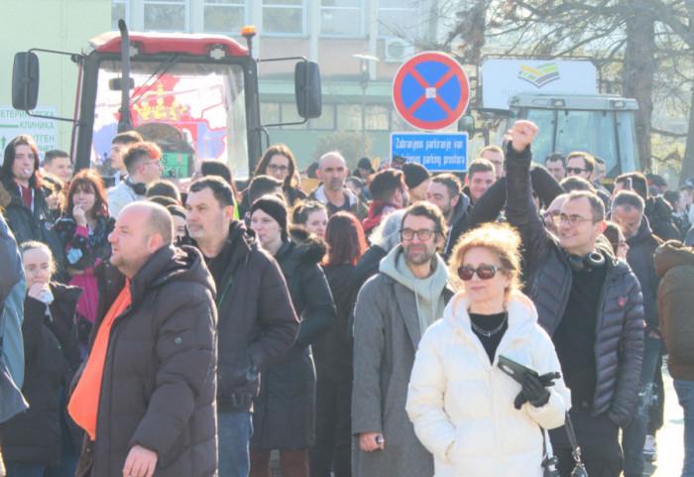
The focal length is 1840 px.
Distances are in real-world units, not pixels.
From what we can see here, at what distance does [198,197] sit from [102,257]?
3.18 meters

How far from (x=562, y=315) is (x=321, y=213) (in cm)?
340

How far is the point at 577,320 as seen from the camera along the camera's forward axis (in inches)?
373

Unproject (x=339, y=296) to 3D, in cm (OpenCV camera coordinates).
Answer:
(-5, 36, 1159)

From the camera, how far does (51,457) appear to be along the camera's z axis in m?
9.83

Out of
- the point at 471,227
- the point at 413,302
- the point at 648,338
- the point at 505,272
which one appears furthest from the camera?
the point at 648,338

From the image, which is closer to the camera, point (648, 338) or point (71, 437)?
point (71, 437)

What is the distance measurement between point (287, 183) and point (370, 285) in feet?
21.0

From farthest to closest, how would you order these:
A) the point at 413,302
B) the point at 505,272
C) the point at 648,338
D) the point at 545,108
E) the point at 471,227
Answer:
the point at 545,108, the point at 648,338, the point at 471,227, the point at 413,302, the point at 505,272

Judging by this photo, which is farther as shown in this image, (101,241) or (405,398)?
(101,241)

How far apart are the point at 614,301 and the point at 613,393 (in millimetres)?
465

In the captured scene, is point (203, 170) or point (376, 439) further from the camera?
point (203, 170)

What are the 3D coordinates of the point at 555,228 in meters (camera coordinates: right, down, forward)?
(1.31, -0.06, 11.50)

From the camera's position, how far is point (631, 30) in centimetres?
4142

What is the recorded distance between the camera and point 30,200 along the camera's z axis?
41.2 feet

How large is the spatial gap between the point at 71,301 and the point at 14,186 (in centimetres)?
239

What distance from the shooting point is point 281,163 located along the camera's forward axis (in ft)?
49.5

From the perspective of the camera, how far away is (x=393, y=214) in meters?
10.5

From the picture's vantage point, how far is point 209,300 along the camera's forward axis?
24.6 feet

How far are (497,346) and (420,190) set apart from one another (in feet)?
26.1

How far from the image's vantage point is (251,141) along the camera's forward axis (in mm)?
17768

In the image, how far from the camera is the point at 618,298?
9405 millimetres

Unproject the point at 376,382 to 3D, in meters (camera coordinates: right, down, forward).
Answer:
(0.14, 0.68, 8.73)
